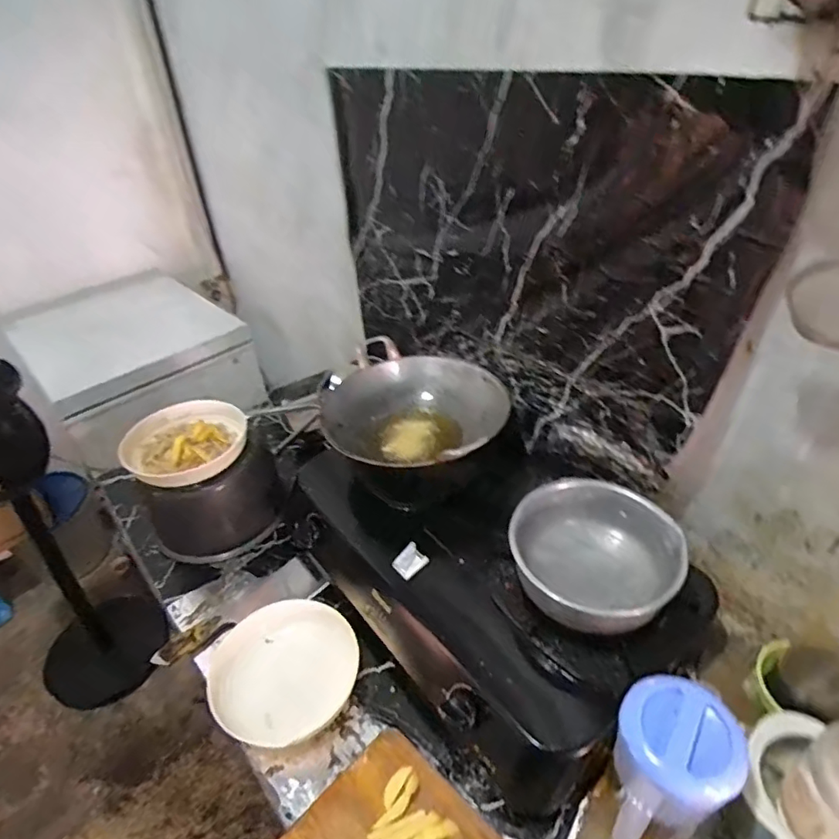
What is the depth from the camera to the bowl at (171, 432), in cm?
85.6
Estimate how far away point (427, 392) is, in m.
0.805
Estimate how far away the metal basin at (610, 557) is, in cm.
65.4
